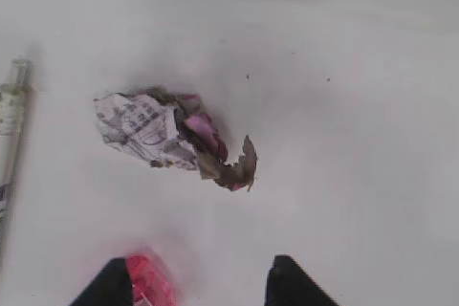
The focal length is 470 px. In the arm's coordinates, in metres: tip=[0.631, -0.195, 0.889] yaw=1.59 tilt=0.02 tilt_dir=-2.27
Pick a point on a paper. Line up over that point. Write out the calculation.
Paper: pixel (164, 128)
Going straight down, the gripper lands at: (196, 170)
Error right in the picture ≈ -0.013 m
Error up in the picture ≈ 0.009 m
Picture right, in the arm's axes = (cos(yaw), sin(yaw)) = (cos(1.59), sin(1.59)) = (-0.019, 1.000)
Picture up, in the arm's axes = (-sin(yaw), cos(yaw)) = (-1.000, -0.019)
Move = error right * picture right + error up * picture up = -0.013 * (-0.019, 1.000) + 0.009 * (-1.000, -0.019) = (-0.009, -0.013) m
Target = tip + move = (0.631, -0.195) + (-0.009, -0.013) = (0.622, -0.208) m
Length of the move = sqrt((-0.009)^2 + (-0.013)^2) = 0.016 m
Already lined up (within 0.02 m)? 0.016 < 0.02, so yes
